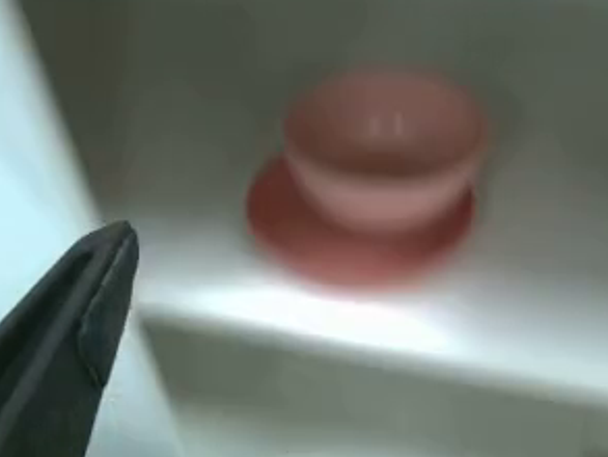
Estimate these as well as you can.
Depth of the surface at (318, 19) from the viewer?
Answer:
0.693 m
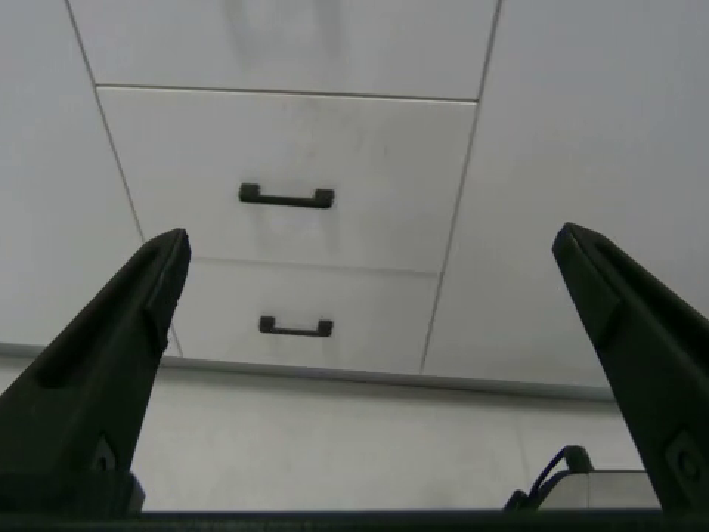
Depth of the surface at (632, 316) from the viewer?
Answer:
0.099 m
